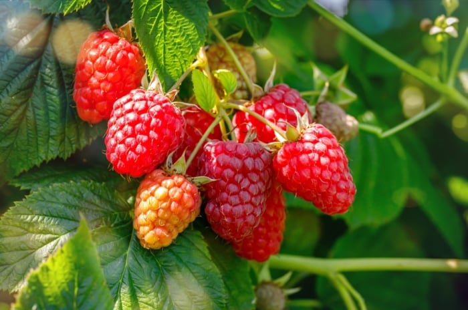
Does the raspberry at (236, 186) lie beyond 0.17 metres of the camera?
yep
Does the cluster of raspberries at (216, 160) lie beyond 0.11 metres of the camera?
yep
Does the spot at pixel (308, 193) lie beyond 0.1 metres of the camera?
yep
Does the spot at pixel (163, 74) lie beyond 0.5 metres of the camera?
nope
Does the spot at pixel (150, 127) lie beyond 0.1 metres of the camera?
yep
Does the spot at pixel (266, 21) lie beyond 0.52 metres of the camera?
nope
